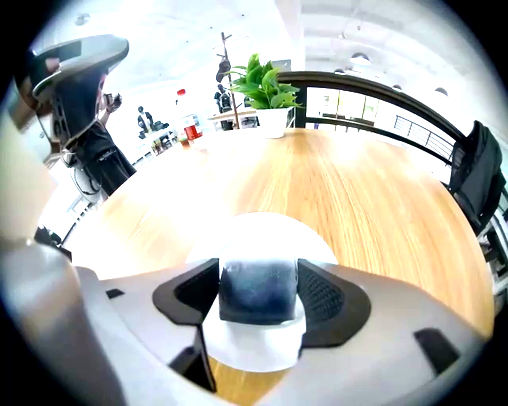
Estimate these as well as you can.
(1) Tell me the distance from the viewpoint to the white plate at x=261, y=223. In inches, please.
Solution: Around 5.4 inches.
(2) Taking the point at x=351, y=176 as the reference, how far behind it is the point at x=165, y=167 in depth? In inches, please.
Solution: Around 5.5 inches.
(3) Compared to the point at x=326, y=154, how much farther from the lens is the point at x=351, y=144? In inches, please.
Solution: Around 2.0 inches.
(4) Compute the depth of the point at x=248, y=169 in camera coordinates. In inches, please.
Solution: Around 10.0 inches.
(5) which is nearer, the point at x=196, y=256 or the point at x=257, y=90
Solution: The point at x=196, y=256.
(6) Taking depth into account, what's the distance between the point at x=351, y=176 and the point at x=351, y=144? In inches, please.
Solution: Around 8.7 inches.
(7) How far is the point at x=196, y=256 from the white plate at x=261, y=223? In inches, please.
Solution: Around 3.3 inches.
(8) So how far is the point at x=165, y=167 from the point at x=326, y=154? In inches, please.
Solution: Around 19.5 inches.
